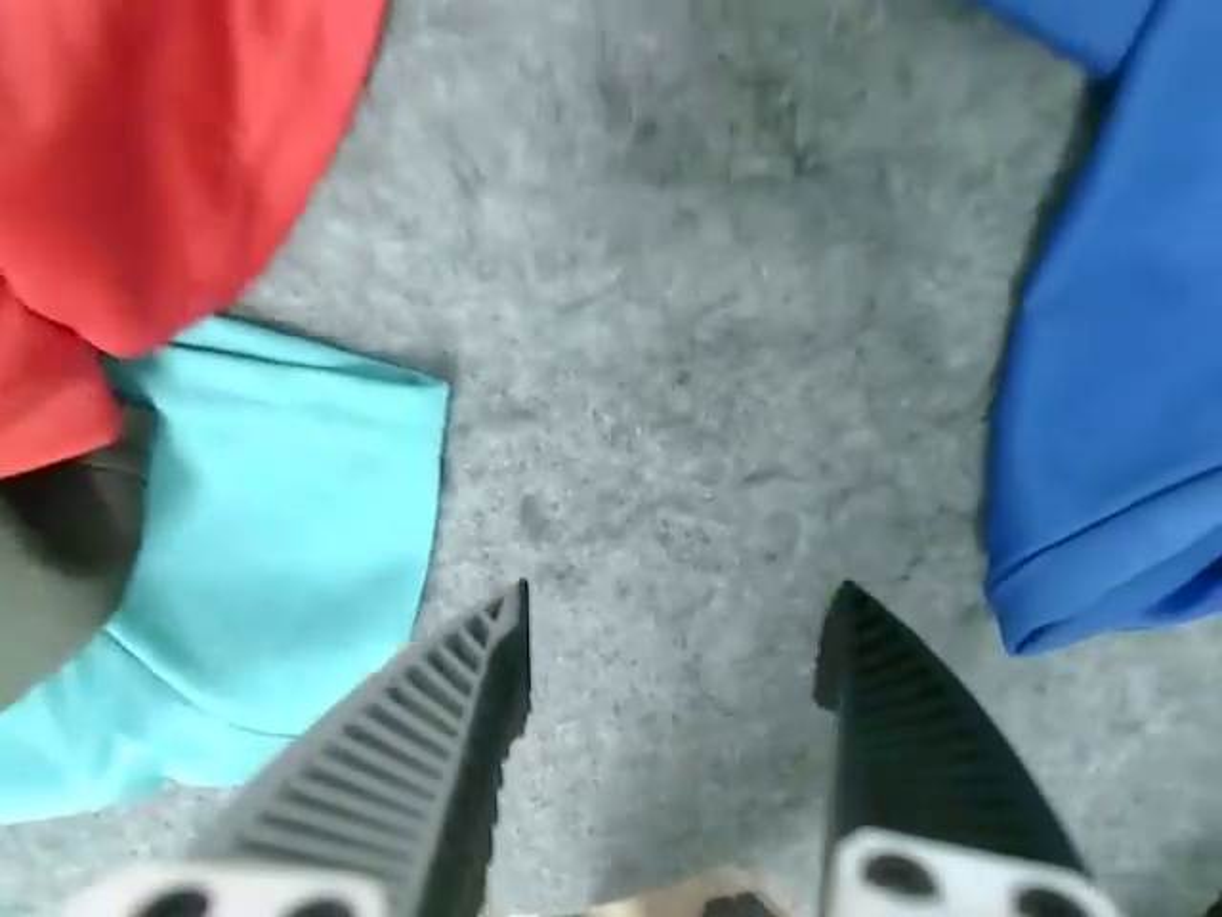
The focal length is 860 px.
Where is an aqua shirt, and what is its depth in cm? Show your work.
Pixel: (251, 575)
Endpoints: (168, 781), (320, 342)
Size in the image = √((320 - 168)² + (781 - 342)²) = 465 px
True size ≈ 11.8 cm
Depth = focal length · true size / size in the image = 860 · 11.8 / 465 = 21.8 cm
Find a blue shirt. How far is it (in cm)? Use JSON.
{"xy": [1108, 383], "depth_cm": 21.0}
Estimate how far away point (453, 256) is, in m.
0.20
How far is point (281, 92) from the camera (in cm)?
17.7
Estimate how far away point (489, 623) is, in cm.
11.3
